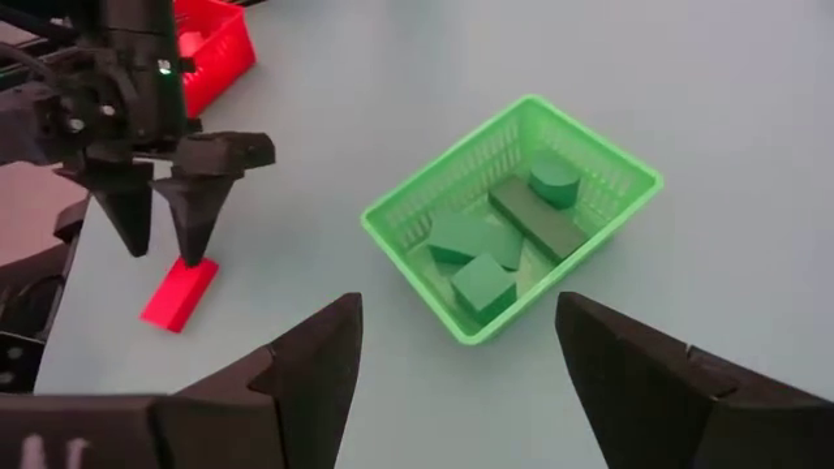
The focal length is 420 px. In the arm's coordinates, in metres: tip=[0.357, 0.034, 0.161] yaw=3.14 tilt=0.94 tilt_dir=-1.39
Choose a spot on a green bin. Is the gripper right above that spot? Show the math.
Green bin: at (531, 128)
Spot straight below the gripper: (504, 413)
Offset right in the picture: about 0.040 m
Offset up in the picture: about 0.179 m
Picture right, in the arm's axes = (cos(yaw), sin(yaw)) = (cos(3.14), sin(3.14)) = (-1.000, 0.002)
Picture up, in the arm's axes = (-sin(yaw), cos(yaw)) = (-0.002, -1.000)
Move = offset right * picture right + offset up * picture up = 0.040 * (-1.000, 0.002) + 0.179 * (-0.002, -1.000) = (-0.040, -0.179) m
Goal = tip + move = (0.357, 0.034) + (-0.040, -0.179) = (0.317, -0.145) m
Distance to move = sqrt((-0.040)^2 + (-0.179)^2) = 0.183 m
Lined up (within 0.02 m)? 0.183 >= 0.02, so no
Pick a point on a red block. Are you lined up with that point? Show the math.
Red block: at (175, 300)
Spot straight below the gripper: (504, 413)
Offset right in the picture: about -0.236 m
Offset up in the picture: about 0.084 m
Picture right, in the arm's axes = (cos(yaw), sin(yaw)) = (cos(3.14), sin(3.14)) = (-1.000, 0.002)
Picture up, in the arm's axes = (-sin(yaw), cos(yaw)) = (-0.002, -1.000)
Move = offset right * picture right + offset up * picture up = -0.236 * (-1.000, 0.002) + 0.084 * (-0.002, -1.000) = (0.236, -0.084) m
Goal = tip + move = (0.357, 0.034) + (0.236, -0.084) = (0.593, -0.050) m
Distance to move = sqrt(0.236^2 + (-0.084)^2) = 0.251 m
Lined up (within 0.02 m)? 0.251 >= 0.02, so no
